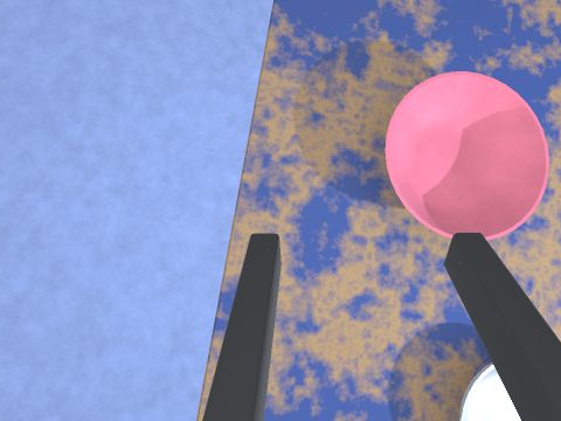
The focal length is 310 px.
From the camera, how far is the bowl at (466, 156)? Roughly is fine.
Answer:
around 28 centimeters
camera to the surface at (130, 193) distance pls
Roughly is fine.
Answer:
around 121 centimeters
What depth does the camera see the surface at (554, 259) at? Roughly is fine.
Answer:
around 27 centimeters
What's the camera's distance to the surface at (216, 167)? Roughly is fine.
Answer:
around 122 centimeters
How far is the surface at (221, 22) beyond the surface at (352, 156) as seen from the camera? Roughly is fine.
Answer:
around 99 centimeters
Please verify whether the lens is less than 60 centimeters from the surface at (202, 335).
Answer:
no
